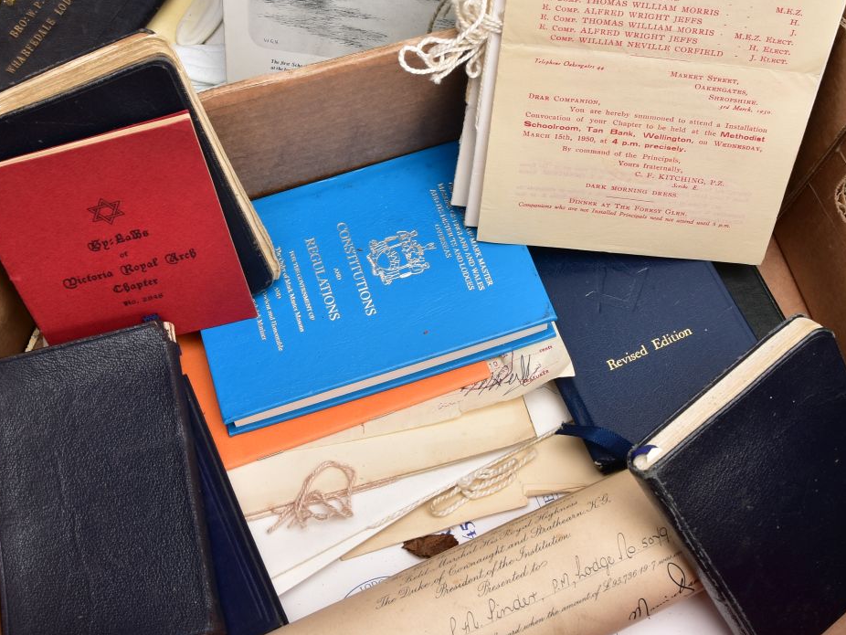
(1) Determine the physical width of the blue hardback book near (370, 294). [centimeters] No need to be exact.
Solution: 10 centimeters
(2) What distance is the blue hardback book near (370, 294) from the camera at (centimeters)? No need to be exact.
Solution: 60 centimeters
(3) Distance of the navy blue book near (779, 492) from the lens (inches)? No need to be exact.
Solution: 20 inches
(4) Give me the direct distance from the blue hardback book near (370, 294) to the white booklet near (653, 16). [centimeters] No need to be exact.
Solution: 18 centimeters
